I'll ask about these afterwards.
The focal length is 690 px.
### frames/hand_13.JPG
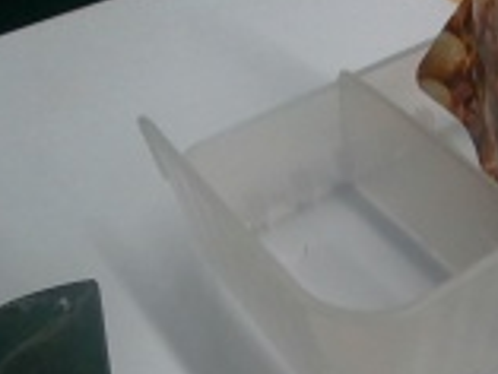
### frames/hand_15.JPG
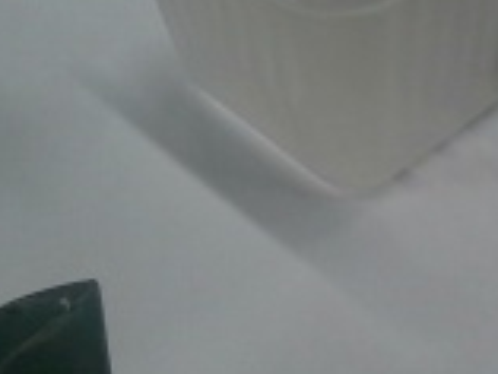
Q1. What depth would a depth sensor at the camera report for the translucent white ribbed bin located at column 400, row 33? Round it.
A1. 23 cm

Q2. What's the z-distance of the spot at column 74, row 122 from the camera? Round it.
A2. 35 cm

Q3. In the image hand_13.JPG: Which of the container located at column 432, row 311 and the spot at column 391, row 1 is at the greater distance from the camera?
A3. the spot at column 391, row 1

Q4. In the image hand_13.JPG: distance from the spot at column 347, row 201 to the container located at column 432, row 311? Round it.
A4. 16 cm

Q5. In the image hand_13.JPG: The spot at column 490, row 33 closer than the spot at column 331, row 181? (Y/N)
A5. Y

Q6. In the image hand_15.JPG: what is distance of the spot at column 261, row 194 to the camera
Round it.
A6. 29 cm

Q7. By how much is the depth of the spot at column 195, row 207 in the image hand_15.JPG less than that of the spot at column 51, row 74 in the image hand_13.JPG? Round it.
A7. 15 cm

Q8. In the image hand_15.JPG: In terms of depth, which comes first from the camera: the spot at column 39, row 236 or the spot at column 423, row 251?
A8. the spot at column 423, row 251

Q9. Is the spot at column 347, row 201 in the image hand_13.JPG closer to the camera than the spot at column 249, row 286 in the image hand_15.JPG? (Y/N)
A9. N

